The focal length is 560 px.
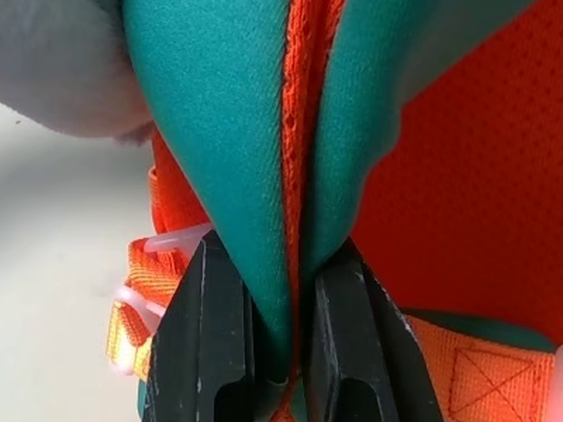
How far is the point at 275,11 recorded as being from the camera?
83 millimetres

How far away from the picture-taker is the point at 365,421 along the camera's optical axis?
81mm

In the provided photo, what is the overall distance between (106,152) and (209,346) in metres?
0.35

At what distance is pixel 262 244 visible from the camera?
0.10 meters

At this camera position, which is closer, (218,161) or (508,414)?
(218,161)

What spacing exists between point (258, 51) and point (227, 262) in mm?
39

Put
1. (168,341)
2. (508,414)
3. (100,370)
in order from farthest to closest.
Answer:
(100,370) → (508,414) → (168,341)

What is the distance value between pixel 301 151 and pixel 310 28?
19mm

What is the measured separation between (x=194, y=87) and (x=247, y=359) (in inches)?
1.82

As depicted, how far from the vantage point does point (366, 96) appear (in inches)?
3.39

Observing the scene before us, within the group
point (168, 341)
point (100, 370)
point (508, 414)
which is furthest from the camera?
point (100, 370)

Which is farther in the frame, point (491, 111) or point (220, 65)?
point (491, 111)

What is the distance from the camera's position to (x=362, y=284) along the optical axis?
0.325 ft

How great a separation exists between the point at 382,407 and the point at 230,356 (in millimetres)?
23

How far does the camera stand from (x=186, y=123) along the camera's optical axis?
9.9 cm

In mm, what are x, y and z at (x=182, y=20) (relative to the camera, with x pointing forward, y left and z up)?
(92, 17, 32)

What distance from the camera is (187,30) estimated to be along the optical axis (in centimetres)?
9.2

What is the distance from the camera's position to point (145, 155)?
1.296 ft

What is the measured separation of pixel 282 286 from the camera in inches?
3.88

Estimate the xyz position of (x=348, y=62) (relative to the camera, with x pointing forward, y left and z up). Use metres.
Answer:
(0.084, -0.010, 0.022)

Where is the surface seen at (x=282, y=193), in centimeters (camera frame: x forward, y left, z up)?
(9.3, 0.0, 0.3)

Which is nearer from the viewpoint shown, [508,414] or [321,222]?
[321,222]
